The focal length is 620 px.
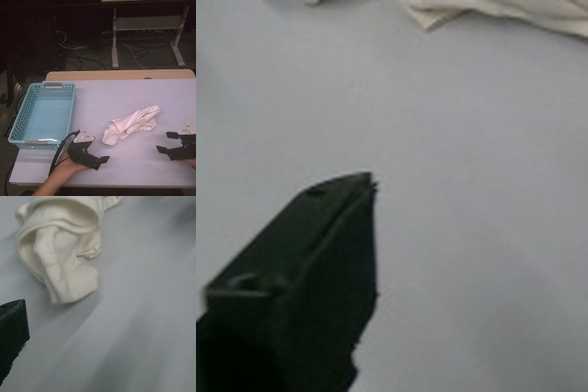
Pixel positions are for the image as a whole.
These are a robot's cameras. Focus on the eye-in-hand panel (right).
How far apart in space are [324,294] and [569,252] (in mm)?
98

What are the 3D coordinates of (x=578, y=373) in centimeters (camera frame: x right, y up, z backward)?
(4.5, -4.3, -14.3)

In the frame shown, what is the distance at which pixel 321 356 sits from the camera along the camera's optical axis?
0.255 feet

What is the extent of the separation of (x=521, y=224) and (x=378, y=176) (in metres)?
0.048

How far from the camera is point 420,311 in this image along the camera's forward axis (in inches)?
6.46

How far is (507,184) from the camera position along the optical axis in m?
0.177

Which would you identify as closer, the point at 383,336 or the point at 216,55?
the point at 383,336

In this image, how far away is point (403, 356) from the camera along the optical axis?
0.159 m

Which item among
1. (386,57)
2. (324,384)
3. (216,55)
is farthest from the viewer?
(216,55)

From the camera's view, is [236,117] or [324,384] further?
[236,117]

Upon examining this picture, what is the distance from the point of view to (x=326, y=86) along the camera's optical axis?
0.218 metres

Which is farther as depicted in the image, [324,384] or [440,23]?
[440,23]

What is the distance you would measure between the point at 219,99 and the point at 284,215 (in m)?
0.151

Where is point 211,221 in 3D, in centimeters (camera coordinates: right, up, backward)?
(-5.3, -0.7, -20.0)

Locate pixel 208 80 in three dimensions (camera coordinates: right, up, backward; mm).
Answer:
(-64, 42, -235)

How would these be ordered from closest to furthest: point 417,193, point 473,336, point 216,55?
point 473,336
point 417,193
point 216,55

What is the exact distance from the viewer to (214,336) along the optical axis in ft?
0.233

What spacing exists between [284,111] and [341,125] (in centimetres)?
2.3

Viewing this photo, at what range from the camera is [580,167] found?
6.80 inches

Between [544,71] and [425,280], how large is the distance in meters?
0.080

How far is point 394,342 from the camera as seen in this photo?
0.162 metres

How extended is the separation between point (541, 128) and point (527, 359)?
0.072 metres

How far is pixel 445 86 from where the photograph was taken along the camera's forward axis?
0.204m
